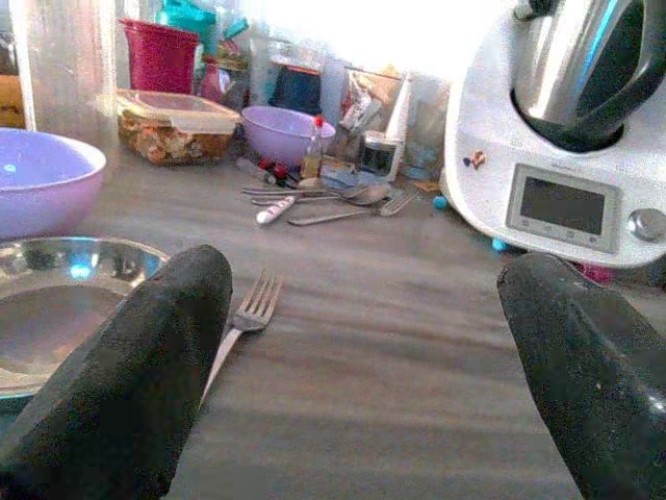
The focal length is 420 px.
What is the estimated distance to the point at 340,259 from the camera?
373 millimetres

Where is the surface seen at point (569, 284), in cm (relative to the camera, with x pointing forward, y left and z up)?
(7.9, -4.6, -0.8)

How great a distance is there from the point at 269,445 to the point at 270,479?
1.7 cm

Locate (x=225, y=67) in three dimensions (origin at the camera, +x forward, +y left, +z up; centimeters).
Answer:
(66.6, 16.9, 28.2)

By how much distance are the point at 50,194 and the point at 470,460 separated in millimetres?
280

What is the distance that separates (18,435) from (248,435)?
154 millimetres

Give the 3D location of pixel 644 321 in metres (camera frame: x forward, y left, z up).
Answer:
(0.069, -0.053, -0.013)

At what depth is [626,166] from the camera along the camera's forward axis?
0.490 meters

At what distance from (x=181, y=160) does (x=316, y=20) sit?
1.081 feet

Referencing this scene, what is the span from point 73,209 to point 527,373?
0.283m

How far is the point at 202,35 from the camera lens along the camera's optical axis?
647 mm

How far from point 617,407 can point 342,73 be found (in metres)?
0.685

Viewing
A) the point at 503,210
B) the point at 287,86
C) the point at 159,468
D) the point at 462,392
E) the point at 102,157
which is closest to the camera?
the point at 159,468

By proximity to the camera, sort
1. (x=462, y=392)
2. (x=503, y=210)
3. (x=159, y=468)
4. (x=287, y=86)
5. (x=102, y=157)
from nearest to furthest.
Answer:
(x=159, y=468) < (x=462, y=392) < (x=102, y=157) < (x=503, y=210) < (x=287, y=86)

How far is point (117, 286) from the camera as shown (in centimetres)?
25.7

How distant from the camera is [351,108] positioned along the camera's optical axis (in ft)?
2.201

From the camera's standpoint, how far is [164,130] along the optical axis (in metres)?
0.493

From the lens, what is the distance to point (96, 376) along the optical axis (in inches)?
2.27

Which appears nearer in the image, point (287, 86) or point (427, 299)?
point (427, 299)

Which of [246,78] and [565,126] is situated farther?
[246,78]

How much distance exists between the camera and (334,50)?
67.2 cm

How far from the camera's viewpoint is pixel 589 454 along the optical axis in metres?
0.068

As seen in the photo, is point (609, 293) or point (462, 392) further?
point (462, 392)
